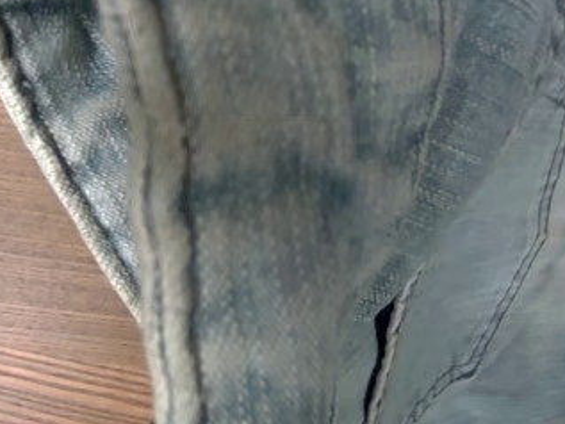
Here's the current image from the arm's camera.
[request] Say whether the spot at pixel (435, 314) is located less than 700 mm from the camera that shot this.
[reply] yes
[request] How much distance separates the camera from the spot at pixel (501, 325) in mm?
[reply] Depth: 311 mm.
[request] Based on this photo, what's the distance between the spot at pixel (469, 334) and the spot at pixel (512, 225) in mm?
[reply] Estimated: 62 mm.
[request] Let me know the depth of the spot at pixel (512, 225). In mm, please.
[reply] 289 mm.
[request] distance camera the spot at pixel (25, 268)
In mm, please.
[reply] Close to 280 mm.
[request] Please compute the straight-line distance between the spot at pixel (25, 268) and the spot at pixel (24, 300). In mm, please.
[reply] I get 18 mm.
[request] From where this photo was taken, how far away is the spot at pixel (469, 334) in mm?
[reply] Depth: 308 mm.
